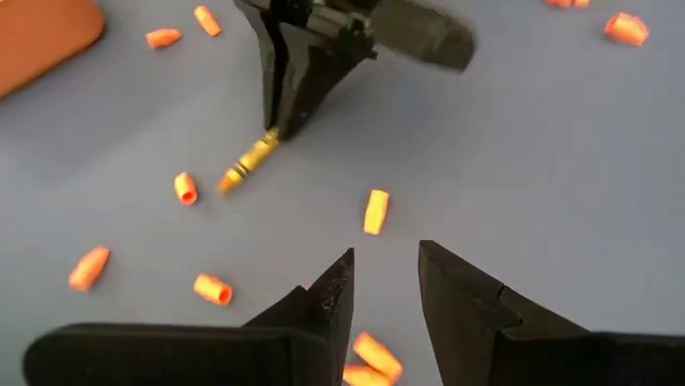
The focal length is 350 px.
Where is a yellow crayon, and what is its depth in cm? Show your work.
Pixel: (264, 145)
Endpoints: (218, 192), (278, 132)
Size in the image = √((278 - 218)² + (192 - 132)²) = 85 px
Actual size ≈ 5.5 cm
Depth = focal length × actual size / size in the image = 350 × 5.5 / 85 = 22.6 cm
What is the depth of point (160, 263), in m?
0.211
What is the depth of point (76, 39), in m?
0.281
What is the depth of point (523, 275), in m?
0.184
